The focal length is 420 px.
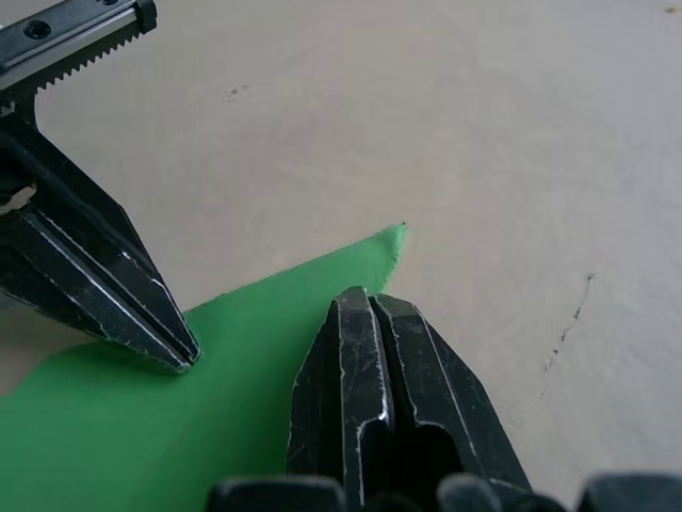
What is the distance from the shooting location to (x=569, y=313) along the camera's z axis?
0.330 feet

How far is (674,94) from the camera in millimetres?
137

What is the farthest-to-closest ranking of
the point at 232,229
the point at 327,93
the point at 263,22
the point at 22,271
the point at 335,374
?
the point at 263,22, the point at 327,93, the point at 232,229, the point at 22,271, the point at 335,374

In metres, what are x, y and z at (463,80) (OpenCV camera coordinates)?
(0.047, -0.067, 0.160)

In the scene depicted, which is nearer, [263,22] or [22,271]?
[22,271]

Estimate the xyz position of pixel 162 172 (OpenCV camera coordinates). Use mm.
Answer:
(-68, -31, 158)

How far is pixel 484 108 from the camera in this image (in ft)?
0.487

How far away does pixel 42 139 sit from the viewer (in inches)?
4.08

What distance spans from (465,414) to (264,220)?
91 mm

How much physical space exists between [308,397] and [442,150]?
0.102 metres

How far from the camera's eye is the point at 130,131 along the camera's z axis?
176 millimetres

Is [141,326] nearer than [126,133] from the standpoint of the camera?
Yes

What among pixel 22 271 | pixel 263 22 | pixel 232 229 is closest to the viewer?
pixel 22 271

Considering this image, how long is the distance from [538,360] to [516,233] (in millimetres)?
37

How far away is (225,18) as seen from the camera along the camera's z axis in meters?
0.219

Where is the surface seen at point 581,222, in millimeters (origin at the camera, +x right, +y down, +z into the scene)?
(67, -9, 115)

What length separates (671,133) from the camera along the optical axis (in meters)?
0.127

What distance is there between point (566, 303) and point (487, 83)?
9.4 centimetres

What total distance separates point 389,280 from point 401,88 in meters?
0.088

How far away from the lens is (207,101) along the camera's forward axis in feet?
0.588

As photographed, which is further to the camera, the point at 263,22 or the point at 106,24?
the point at 263,22

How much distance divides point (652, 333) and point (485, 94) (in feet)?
0.324

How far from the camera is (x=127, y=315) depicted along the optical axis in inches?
3.92
